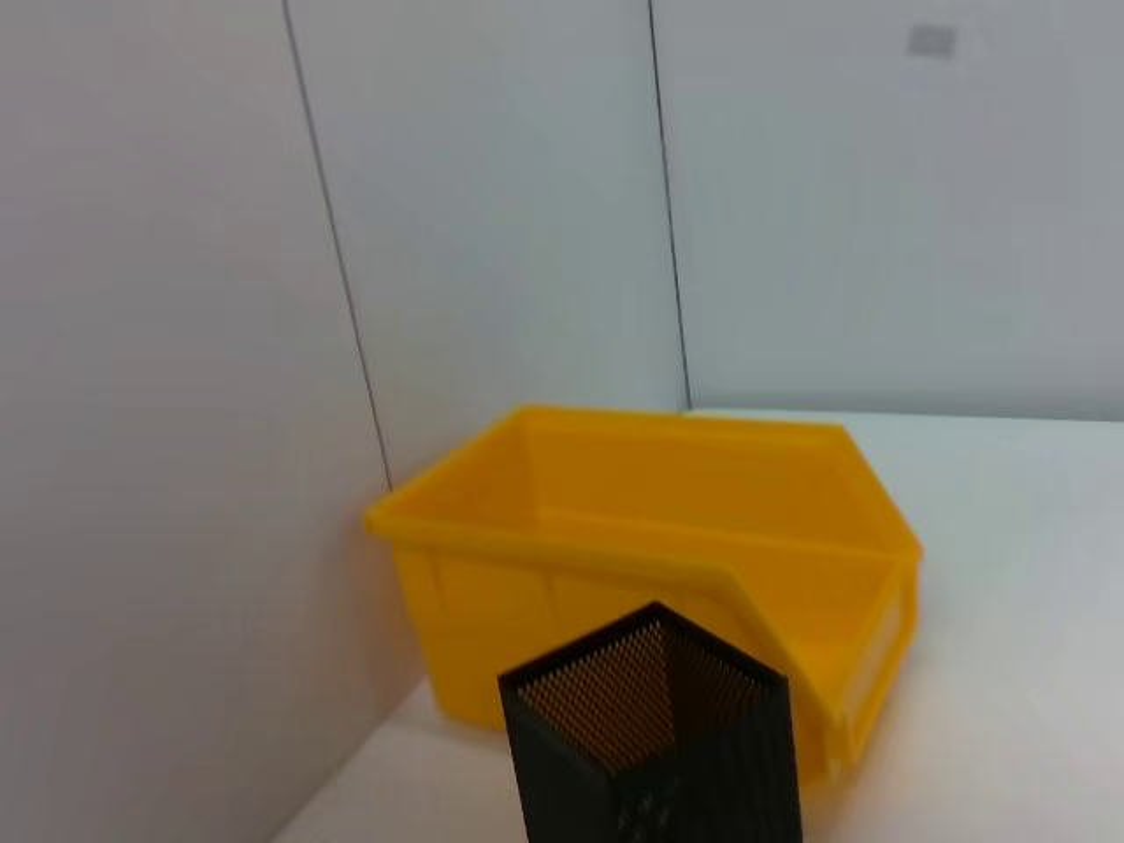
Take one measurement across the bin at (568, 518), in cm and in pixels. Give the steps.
True size: about 23.9 cm
Edges: (400, 576), (916, 610)
Size in the image = sqrt((916 - 400)^2 + (610 - 576)^2) = 517 px
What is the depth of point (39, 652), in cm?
37.0
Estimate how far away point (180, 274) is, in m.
0.41
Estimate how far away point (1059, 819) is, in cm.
42.4
